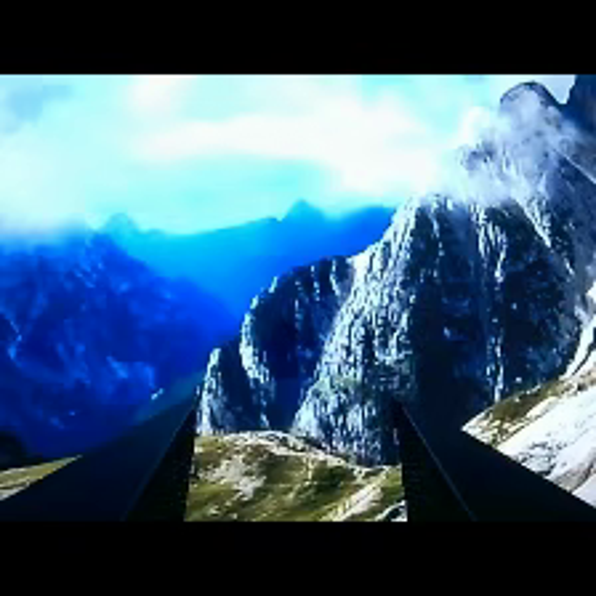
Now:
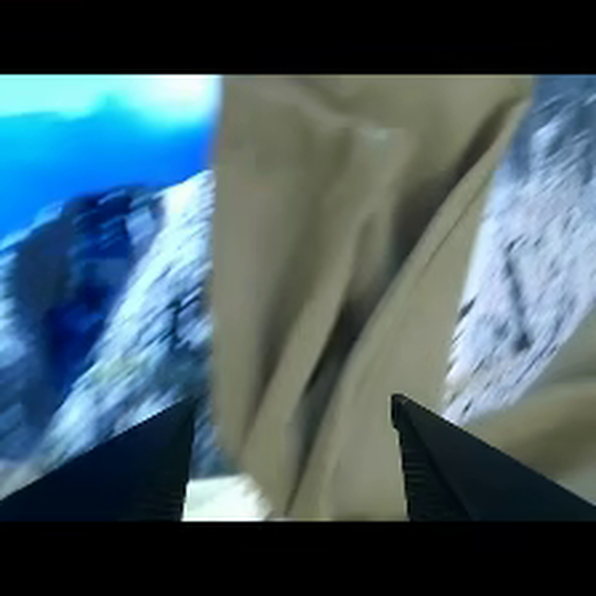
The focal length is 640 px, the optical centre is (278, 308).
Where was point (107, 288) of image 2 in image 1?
[322, 327]
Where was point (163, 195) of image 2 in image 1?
[352, 261]
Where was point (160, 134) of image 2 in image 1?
[349, 216]
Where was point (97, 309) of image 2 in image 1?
[316, 342]
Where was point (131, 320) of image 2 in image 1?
[340, 348]
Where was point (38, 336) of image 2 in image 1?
[279, 363]
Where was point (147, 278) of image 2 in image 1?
[347, 319]
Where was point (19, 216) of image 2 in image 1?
[261, 284]
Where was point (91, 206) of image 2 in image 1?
[306, 272]
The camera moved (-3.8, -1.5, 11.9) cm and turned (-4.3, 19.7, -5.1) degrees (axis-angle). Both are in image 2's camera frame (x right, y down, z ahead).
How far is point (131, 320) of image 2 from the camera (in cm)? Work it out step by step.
Match in image 1: (340, 348)
Lens distortion: small
With the camera's turn undone = (340, 348) rotated by (4.3, -19.7, 5.1) degrees = (115, 295)
Parallax in y = 295 - 320 = -25 px
Pixels from centre = 295 - 308 = -13 px
Depth = (focal length * move down - pixels from centre * move ahead) / parallax = (640 * (-1.5) - (-13) * 11.9) / (-25) = (-960 - (-154.7)) / (-25) = -805.3 / (-25) = 32.2 cm
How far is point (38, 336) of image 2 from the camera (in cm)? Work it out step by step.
Match in image 1: (279, 363)
Lens distortion: small
With the camera's turn undone = (279, 363) rotated by (4.3, -19.7, 5.1) degrees = (47, 306)
Parallax in y = 306 - 336 = -30 px
Pixels from centre = 306 - 308 = -2 px
Depth = (focal length * move down - pixels from centre * move ahead) / parallax = (640 * (-1.5) - (-2) * 11.9) / (-30) = (-960 - (-23.8)) / (-30) = -936.2 / (-30) = 31.2 cm
